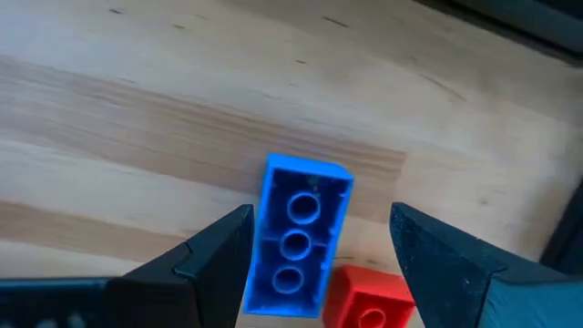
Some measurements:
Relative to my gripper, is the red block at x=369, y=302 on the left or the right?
Right, judging by the image.
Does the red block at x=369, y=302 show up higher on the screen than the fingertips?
Nope.
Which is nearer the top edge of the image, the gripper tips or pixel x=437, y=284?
The gripper tips are closer to the top edge than pixel x=437, y=284.
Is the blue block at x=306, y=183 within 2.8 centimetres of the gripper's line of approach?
Yep.
